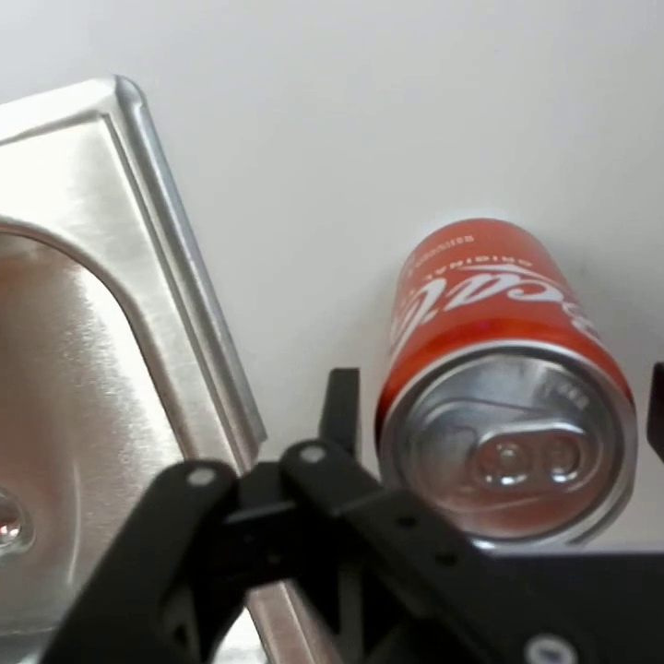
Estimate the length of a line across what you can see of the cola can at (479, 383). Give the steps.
Actual size ≈ 5.1 cm
Edges: (385, 383), (626, 383)
Size in pixels = 626 - 385 = 241 px
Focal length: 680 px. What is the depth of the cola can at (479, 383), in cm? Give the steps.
Depth = focal length * actual size / size in pixels = 680 * 5.1 / 241 = 14.4 cm
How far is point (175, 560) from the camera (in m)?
0.094
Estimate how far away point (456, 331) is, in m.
0.145
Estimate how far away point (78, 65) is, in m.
0.216
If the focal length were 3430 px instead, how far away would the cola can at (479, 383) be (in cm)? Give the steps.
Depth = focal length * actual size / size in pixels = 3430 * 5.1 / 241 = 72.6 cm
